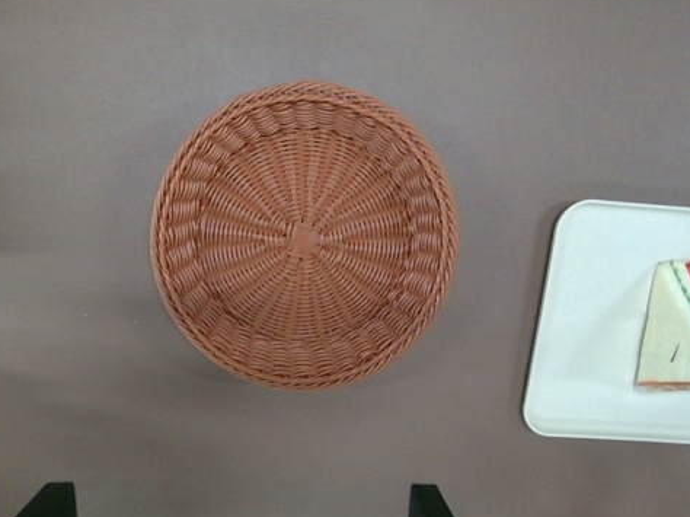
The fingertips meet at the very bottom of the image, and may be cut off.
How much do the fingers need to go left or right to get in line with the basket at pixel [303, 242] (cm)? right 2.9cm
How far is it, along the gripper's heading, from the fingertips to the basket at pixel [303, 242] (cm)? roughly 43.2cm
